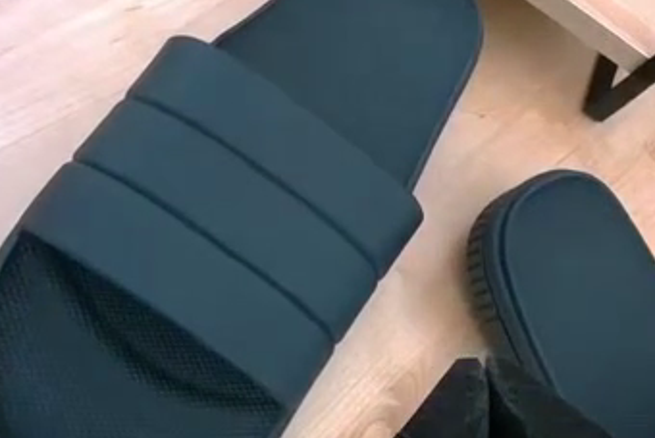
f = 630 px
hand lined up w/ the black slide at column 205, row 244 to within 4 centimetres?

no

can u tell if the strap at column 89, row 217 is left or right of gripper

left

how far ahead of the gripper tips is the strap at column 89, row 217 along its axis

approx. 2.4 inches

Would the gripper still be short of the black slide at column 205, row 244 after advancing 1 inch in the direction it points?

yes

